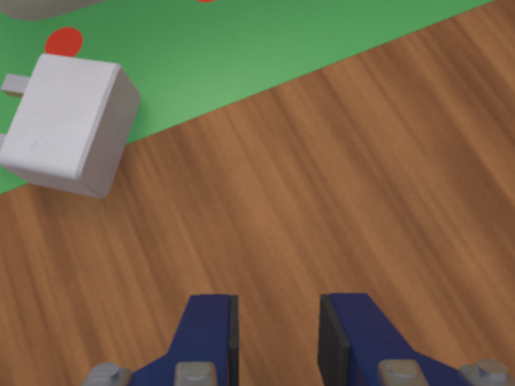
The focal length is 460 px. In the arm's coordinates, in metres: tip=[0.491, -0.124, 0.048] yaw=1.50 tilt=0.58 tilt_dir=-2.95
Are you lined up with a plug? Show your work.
Plug: at (67, 124)
Where the gripper would land: (284, 333)
Offset right in the image ≈ -0.063 m
Offset up in the image ≈ 0.062 m
Image right, in the arm's axes = (cos(yaw), sin(yaw)) = (cos(1.50), sin(1.50)) = (0.071, 0.997)
Image up, in the arm's axes = (-sin(yaw), cos(yaw)) = (-0.997, 0.071)
Move = offset right × image right + offset up × image up = -0.063 × (0.071, 0.997) + 0.062 × (-0.997, 0.071) = (-0.066, -0.058) m
New position = tip + move = (0.491, -0.124) + (-0.066, -0.058) = (0.425, -0.182) m
Length of the move = √((-0.066)² + (-0.058)²) = 0.088 m
Lined up (within 0.02 m)? 0.088 ≥ 0.02, so no
